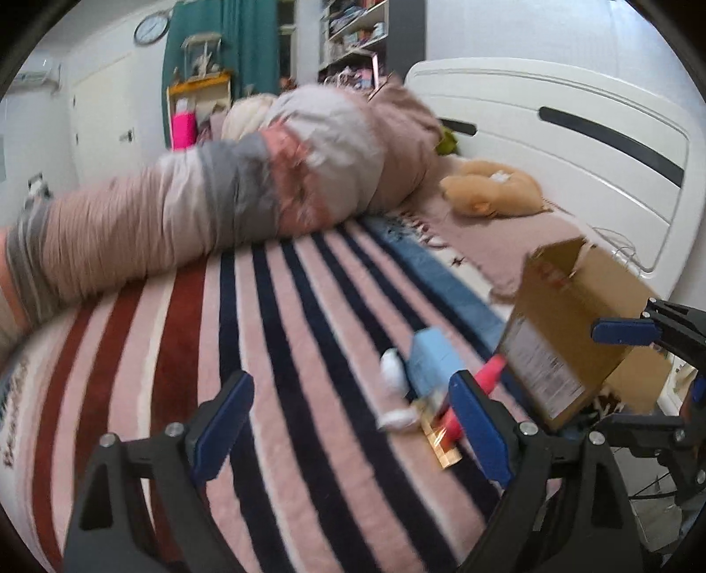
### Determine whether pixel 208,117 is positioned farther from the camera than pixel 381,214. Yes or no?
yes

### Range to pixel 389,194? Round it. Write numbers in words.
sixty-six centimetres

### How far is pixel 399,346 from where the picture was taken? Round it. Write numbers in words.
thirty-six centimetres

